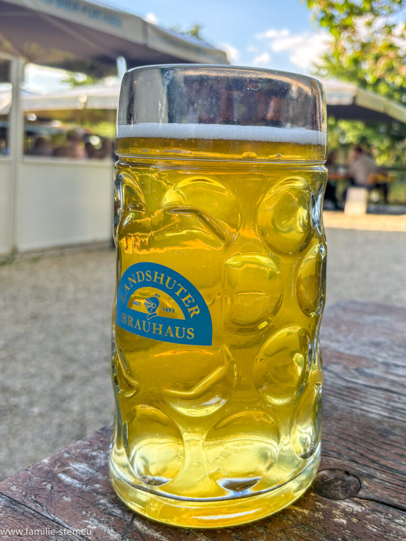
[request] To grasp the dimpled glass mug at (218, 292), what opening width is needed in inches? Answer in JSON.
[reply] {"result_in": 4}
[request] Work out how far the dimpled glass mug at (218, 292) is from the camera's viewpoint. Answer in inches. Answer in JSON.
[reply] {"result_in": 14}
[request] how long the dimpled glass mug at (218, 292) in real life
Answer in inches. Answer in JSON.
[reply] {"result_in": 8}
